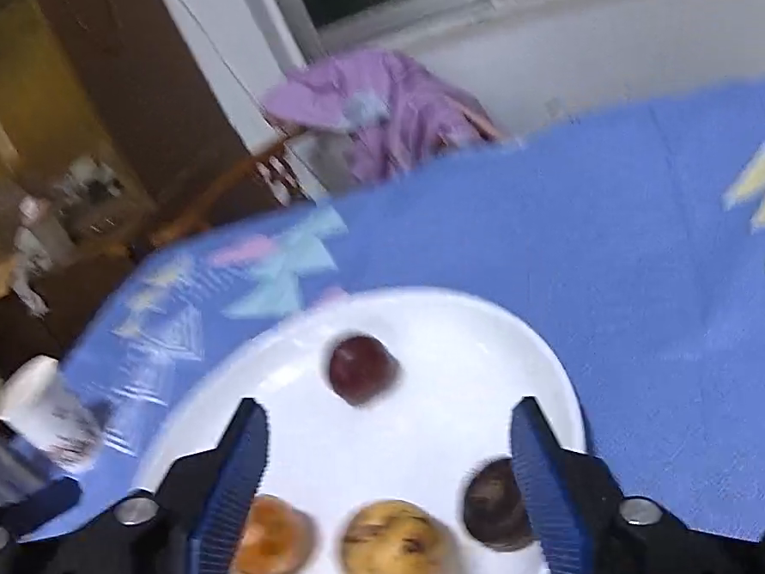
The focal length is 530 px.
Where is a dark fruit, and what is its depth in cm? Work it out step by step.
Pixel: (361, 369)
Endpoints: (337, 342), (379, 394)
Size in pixels = sqrt((379 - 337)^2 + (394 - 342)^2) = 67 px
Physical size ≈ 3.8 cm
Distance = focal length * physical size / size in pixels = 530 * 3.8 / 67 = 30.1 cm
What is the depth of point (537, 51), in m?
1.118
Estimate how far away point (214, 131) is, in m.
1.354
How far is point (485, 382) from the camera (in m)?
0.275
